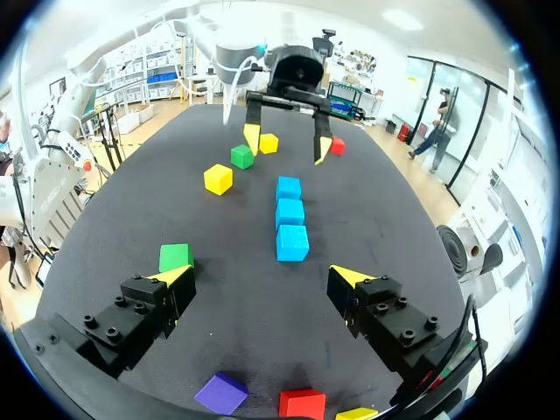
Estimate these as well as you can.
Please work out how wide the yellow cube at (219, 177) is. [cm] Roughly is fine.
4
